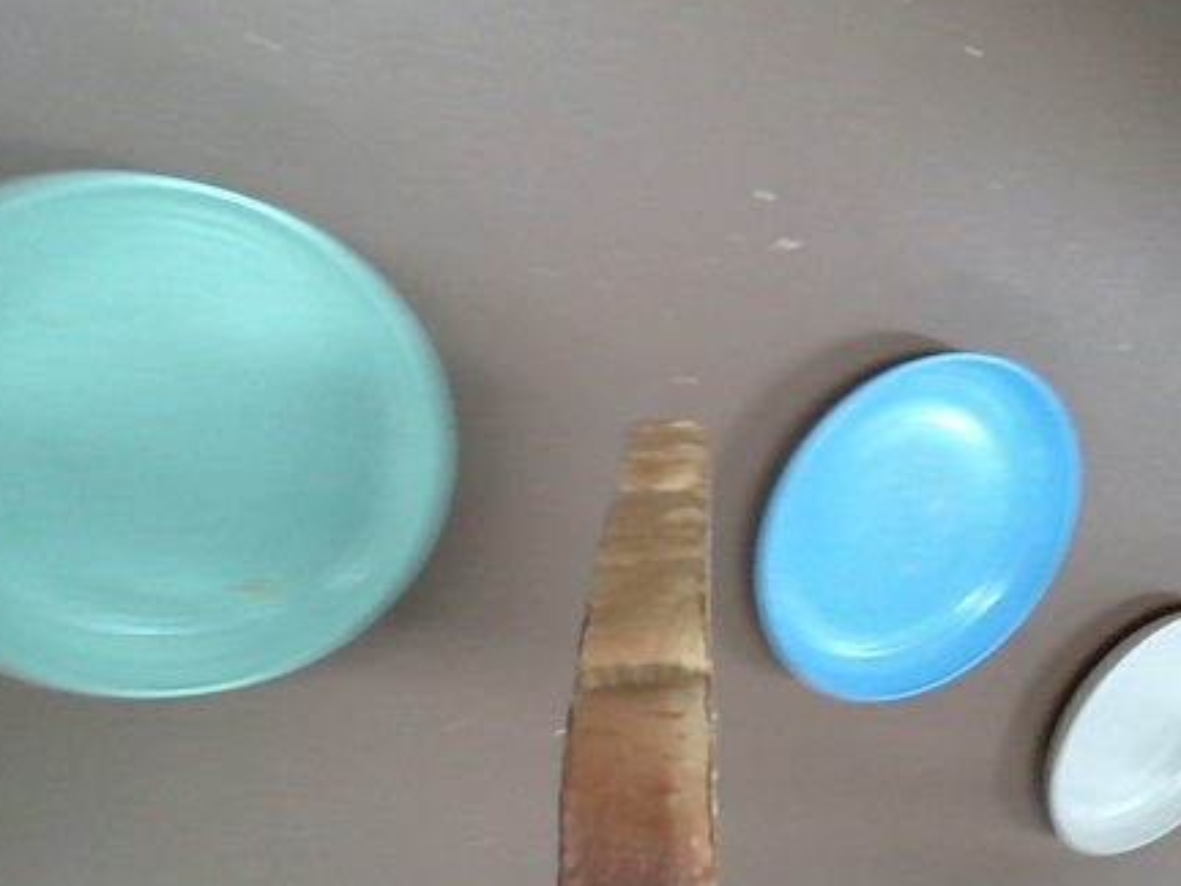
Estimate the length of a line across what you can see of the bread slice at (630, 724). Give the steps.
Real size ≈ 1.8 cm
Opposite edges: (567, 724), (714, 724)
Size in pixels = 714 - 567 = 147 px
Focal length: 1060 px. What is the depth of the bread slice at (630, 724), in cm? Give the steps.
Depth = focal length * real size / size in pixels = 1060 * 1.8 / 147 = 13.0 cm
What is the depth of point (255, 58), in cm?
36.4
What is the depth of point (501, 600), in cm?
49.8
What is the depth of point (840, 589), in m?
0.573
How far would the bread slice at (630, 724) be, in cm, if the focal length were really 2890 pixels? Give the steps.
Depth = focal length * real size / size in pixels = 2890 * 1.8 / 147 = 35.4 cm
